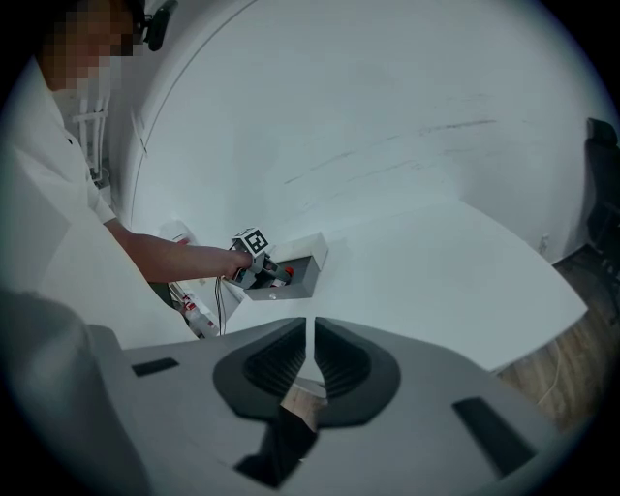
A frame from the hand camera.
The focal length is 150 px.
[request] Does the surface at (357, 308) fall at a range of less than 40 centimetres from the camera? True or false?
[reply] true
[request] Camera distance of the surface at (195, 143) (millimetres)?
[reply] From the viewpoint of this photo, the surface at (195, 143) is 602 millimetres away.
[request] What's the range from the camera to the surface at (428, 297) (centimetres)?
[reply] The depth of the surface at (428, 297) is 23.2 centimetres.
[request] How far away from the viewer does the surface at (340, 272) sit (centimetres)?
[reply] The surface at (340, 272) has a depth from the camera of 41.8 centimetres.
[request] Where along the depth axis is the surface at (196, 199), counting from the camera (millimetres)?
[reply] The camera sees the surface at (196, 199) at a depth of 819 millimetres.
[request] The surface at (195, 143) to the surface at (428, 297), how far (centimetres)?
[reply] Between the surface at (195, 143) and the surface at (428, 297), the distance is 119.8 centimetres.
